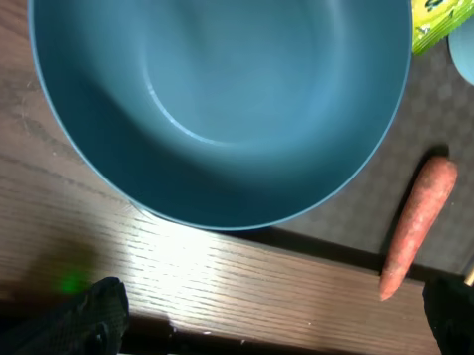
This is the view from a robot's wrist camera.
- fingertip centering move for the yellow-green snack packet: Right: 10.6 centimetres; up: 7.6 centimetres
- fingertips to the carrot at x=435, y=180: 21.4 centimetres
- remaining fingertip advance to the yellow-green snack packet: 15.7 centimetres
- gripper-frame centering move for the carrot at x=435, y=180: Right: 13.2 centimetres; down: 4.3 centimetres
